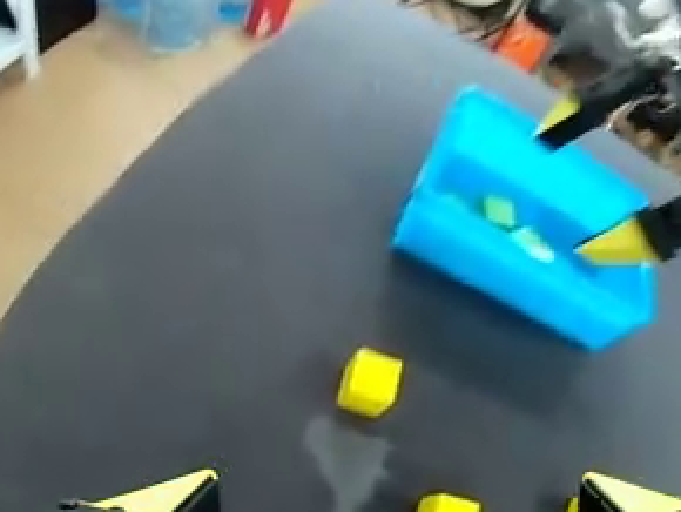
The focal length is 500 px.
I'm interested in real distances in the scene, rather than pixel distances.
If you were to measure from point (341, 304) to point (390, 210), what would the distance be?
0.108m

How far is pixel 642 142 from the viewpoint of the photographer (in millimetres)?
2208

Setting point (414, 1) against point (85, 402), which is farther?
point (414, 1)

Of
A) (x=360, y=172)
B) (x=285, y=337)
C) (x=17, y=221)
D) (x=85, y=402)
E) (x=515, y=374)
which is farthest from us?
(x=17, y=221)

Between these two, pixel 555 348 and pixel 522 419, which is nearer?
pixel 522 419

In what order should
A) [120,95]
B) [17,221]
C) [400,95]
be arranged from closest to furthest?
[400,95] → [17,221] → [120,95]

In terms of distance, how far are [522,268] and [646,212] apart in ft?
0.519

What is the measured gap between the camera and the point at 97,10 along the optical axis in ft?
4.841

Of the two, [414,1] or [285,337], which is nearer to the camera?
[285,337]

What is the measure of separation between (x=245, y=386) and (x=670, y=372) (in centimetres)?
43.2

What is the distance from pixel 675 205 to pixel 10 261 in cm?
123.1

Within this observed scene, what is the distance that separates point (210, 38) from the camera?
1.590 metres

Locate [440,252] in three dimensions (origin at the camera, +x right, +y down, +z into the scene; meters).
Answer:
(0.079, -0.003, 0.390)

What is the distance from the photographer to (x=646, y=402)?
40.2 cm

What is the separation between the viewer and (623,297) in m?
0.396

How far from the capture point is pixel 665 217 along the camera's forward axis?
207 millimetres

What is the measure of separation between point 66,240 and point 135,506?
1.003ft

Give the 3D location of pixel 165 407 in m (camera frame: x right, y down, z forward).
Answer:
(-0.114, 0.094, 0.292)

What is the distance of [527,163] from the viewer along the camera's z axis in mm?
472

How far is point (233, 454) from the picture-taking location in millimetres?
288

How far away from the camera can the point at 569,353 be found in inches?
15.95

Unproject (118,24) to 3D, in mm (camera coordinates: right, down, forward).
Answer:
(-812, -837, 1514)

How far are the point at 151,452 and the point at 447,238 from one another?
26.2cm
